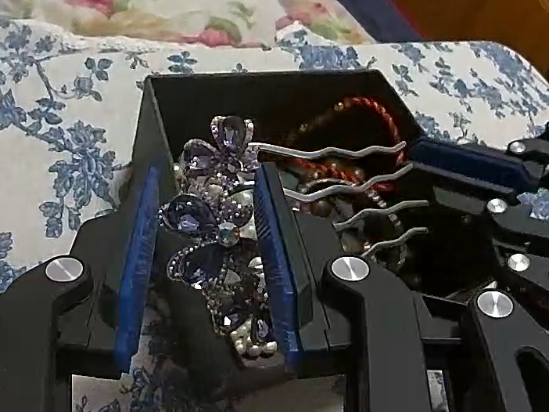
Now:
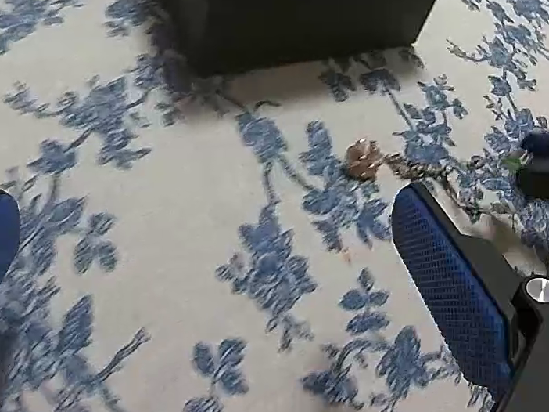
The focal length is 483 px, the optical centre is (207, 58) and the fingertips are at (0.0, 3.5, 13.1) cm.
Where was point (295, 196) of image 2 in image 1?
out of view
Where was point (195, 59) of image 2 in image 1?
[199, 378]
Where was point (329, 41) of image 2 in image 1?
[345, 353]
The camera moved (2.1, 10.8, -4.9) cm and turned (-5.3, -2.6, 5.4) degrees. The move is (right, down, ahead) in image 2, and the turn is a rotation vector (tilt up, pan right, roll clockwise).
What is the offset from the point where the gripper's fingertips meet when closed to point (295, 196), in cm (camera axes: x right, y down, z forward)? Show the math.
Same point in image 1: out of view, so can't triangulate
Depth by eye ~ 17.3 cm
Right of the camera ~ 3.3 cm
Down from the camera ~ 5.2 cm
From the fingertips = (right, down, depth) - fingertips = (3.3, 5.2, 17.3) - (0.0, 3.5, 13.1) = (3.3, 1.7, 4.2) cm
Between the fingers? no
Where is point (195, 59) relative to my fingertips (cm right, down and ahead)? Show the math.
Same point in image 1: (199, 378)
Lens distortion: too large to triangulate
Depth by eye ~ 20.6 cm
Right of the camera = (x - centre x) * depth / focal length = (195 - 207) * 20.6 / 483 = -0.5 cm
Down from the camera = (y - centre y) * depth / focal length = (59 - 58) * 20.6 / 483 = 0.0 cm
From the fingertips = (right, down, depth) - fingertips = (-0.5, 0.0, 20.6) - (0.0, 3.5, 13.1) = (-0.5, -3.5, 7.5) cm
Between the fingers? no
